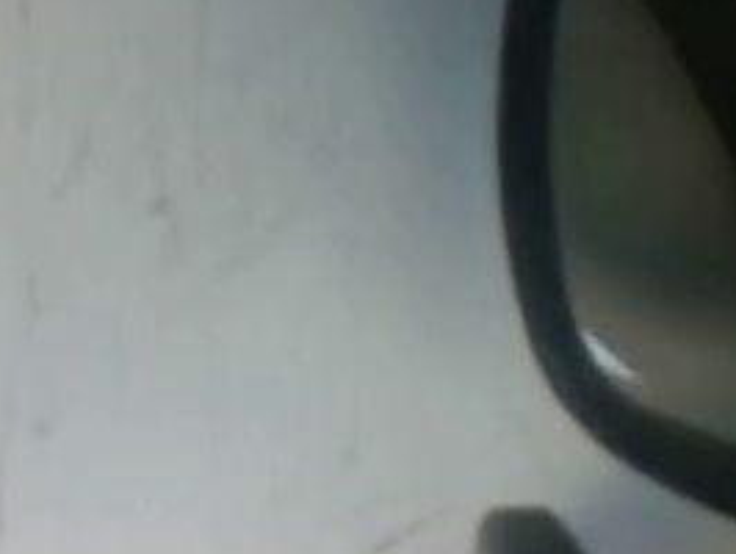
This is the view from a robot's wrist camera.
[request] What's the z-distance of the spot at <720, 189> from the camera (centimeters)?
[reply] It's 16 centimeters away.
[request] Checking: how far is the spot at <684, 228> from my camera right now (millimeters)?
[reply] About 155 millimeters from the camera.
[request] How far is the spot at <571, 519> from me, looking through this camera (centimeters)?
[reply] About 16 centimeters from the camera.
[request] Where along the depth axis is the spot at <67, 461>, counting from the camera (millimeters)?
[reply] Roughly 155 millimeters.
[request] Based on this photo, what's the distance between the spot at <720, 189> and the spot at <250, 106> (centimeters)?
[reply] I'd say 4 centimeters.
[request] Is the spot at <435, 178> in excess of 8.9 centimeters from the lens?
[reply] yes
